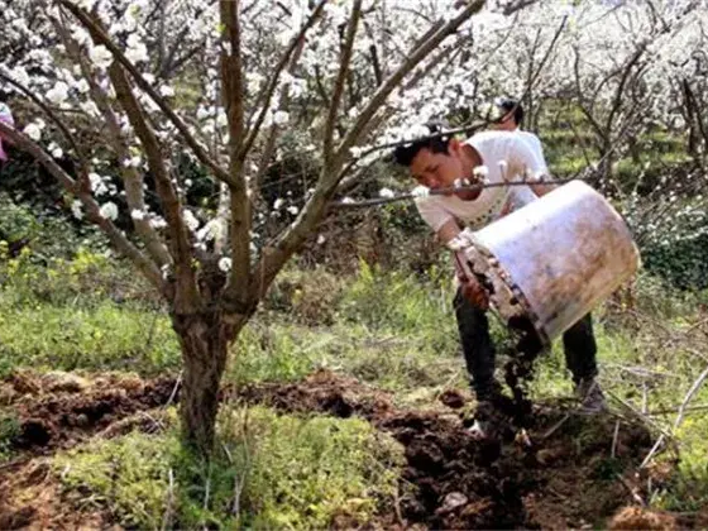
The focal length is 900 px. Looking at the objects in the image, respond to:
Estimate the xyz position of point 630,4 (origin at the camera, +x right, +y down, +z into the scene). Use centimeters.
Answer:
(399, -377, 1283)

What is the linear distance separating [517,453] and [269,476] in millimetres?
851

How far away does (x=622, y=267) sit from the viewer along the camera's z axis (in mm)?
2903

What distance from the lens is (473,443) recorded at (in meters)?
3.05

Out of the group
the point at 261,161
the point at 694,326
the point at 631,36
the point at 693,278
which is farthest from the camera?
the point at 631,36

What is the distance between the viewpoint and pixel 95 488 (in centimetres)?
266

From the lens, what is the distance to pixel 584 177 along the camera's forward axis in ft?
13.4

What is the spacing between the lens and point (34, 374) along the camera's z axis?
3.88 m

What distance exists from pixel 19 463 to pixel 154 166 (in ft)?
3.87

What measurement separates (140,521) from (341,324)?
2.88 m

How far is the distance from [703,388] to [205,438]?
82.7 inches

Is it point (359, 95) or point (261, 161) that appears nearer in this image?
point (261, 161)

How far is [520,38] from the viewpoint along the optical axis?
11361 millimetres

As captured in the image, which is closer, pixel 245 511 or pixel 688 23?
pixel 245 511

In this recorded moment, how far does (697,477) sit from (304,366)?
6.37 ft

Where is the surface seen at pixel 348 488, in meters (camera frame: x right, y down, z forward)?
(-0.02, 0.68, 2.71)

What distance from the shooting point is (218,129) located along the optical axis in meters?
3.41

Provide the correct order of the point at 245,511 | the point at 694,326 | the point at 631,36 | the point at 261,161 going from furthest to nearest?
the point at 631,36
the point at 694,326
the point at 261,161
the point at 245,511

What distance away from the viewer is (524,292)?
269cm

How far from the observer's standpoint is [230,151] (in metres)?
2.45

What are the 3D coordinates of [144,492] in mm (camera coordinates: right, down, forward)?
(-607, 658, 2612)

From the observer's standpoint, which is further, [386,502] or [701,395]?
[701,395]

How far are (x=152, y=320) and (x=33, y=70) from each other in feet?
16.4
